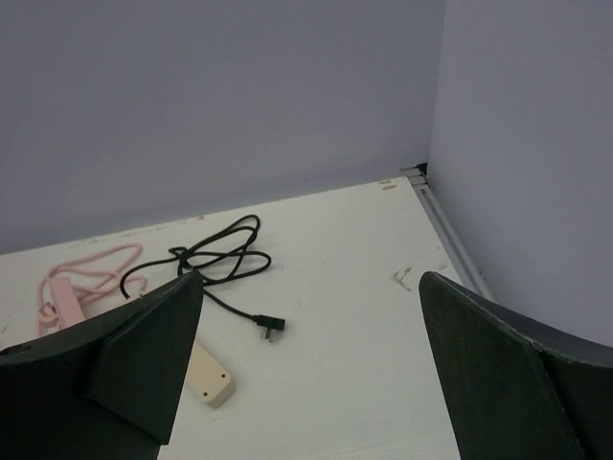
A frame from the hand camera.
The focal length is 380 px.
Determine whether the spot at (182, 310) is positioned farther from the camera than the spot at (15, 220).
No
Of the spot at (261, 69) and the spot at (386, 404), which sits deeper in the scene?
spot at (261, 69)
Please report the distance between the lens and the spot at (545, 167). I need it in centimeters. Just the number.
44.9
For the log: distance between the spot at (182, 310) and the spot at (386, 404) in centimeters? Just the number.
43.4
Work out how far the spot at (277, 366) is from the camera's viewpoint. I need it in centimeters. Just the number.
54.3
